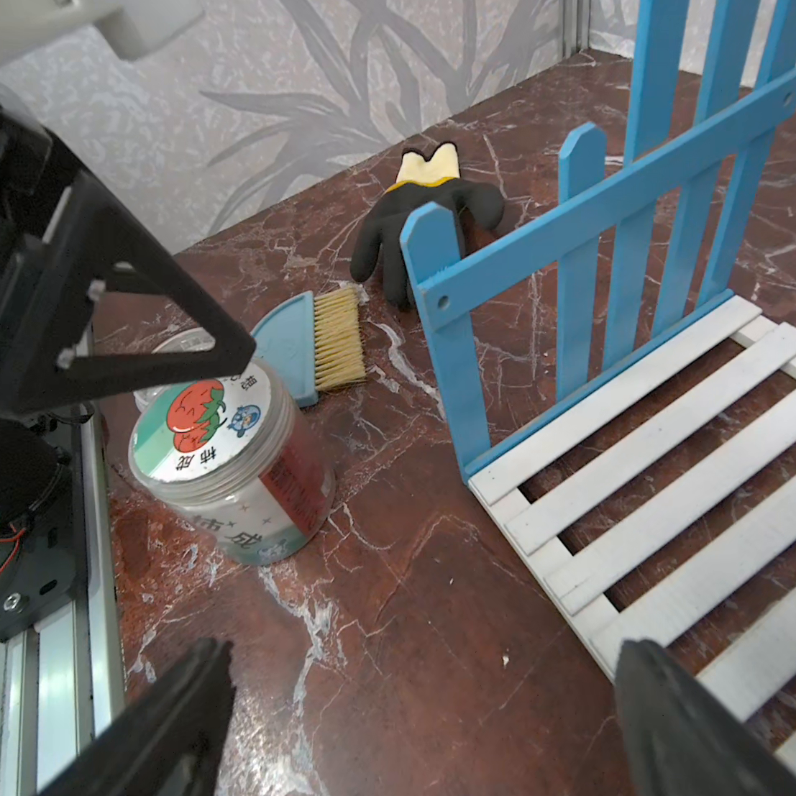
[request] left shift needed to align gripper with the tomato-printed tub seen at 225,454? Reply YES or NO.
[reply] YES.
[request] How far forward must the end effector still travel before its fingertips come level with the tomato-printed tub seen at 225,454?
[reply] 5.1 inches.
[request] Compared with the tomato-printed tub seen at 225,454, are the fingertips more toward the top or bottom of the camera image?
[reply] Bottom.
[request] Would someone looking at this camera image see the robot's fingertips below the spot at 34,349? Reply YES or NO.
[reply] YES.
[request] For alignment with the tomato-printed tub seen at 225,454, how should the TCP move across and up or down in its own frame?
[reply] Left 3.8 inches / down 1.8 inches.
